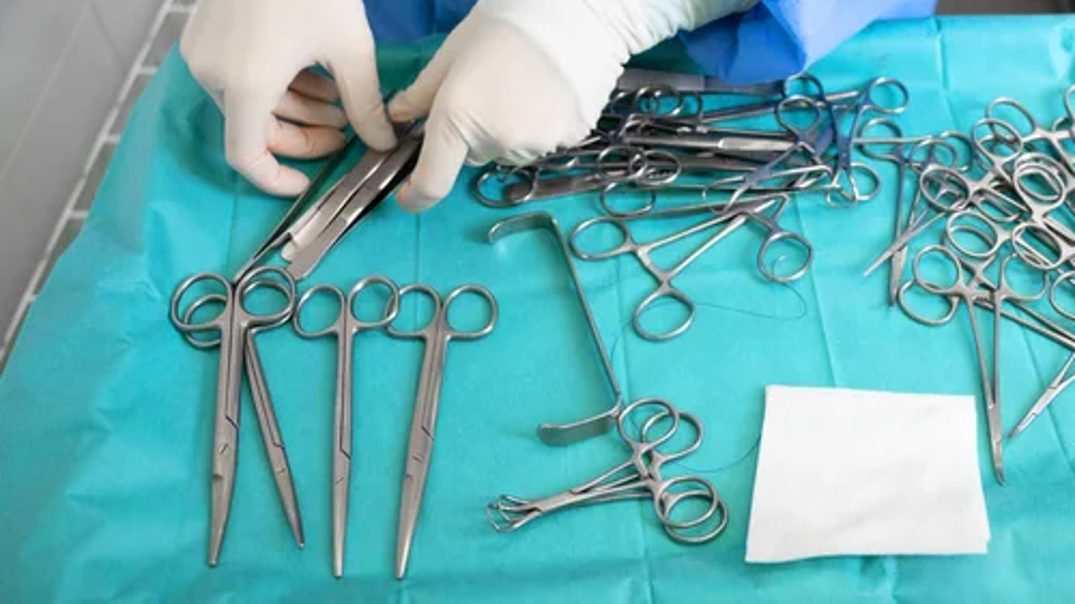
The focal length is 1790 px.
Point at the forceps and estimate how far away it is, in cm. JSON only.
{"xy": [345, 387], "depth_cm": 96.2}
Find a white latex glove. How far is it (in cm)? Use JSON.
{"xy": [282, 5], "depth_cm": 101.0}
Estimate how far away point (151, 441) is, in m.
0.940
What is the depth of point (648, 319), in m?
1.009
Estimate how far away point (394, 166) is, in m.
1.060
